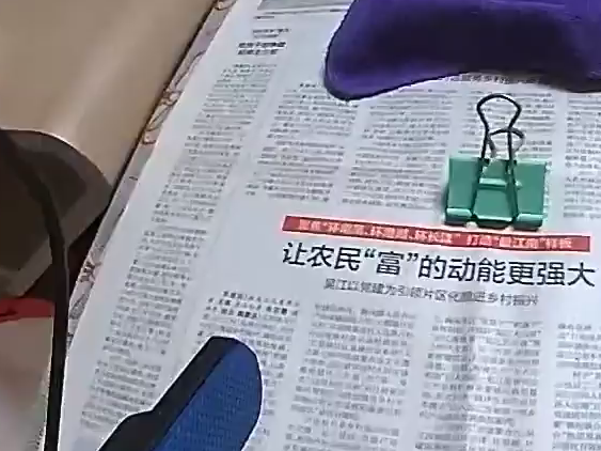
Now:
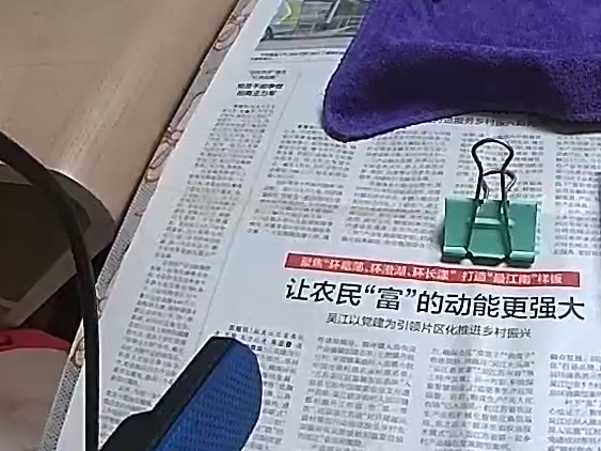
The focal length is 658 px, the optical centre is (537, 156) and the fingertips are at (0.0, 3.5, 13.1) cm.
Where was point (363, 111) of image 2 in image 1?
[367, 69]
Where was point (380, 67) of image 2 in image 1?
[385, 24]
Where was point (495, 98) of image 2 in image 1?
[505, 56]
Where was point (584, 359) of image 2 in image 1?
[594, 329]
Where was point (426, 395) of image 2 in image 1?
[427, 366]
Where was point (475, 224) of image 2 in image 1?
[480, 185]
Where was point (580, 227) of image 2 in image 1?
[591, 189]
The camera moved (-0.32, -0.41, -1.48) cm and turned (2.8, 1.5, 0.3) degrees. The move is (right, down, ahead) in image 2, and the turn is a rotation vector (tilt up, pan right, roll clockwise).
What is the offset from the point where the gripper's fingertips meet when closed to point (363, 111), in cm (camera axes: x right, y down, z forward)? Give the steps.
Match in image 1: (367, 69)
Lens distortion: small
With the camera's turn undone = (367, 69) rotated by (-2.8, -1.5, -0.3) degrees = (349, 102)
Disparity in x = 349 - 363 = -14 px
Pixels from centre = 349 - 537 = -188 px
Depth = (focal length * move right - pixels from centre * move ahead) / disparity = (658 * (-0.32) - (-188) * (-1.48)) / (-14) = (-210.56 - 278.24) / (-14) = -488.8 / (-14) = 34.9 cm
Right of the camera ~ -9.5 cm
Down from the camera ~ -2.5 cm
Offset = (right, down, depth) - fingertips = (-9.5, -2.5, 34.9) - (0.0, 3.5, 13.1) = (-9.5, -6.0, 21.8) cm
Between the fingers? no
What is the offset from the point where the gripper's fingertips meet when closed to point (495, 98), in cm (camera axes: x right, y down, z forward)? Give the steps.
Match in image 1: (505, 56)
Lens distortion: too large to triangulate
Depth ~ 34.1 cm
Right of the camera = (x - centre x) * depth / focal length = (495 - 537) * 34.1 / 658 = -2.2 cm
Down from the camera = (y - centre y) * depth / focal length = (98 - 156) * 34.1 / 658 = -3.0 cm
Offset = (right, down, depth) - fingertips = (-2.2, -3.0, 34.1) - (0.0, 3.5, 13.1) = (-2.2, -6.5, 21.0) cm
Between the fingers? no
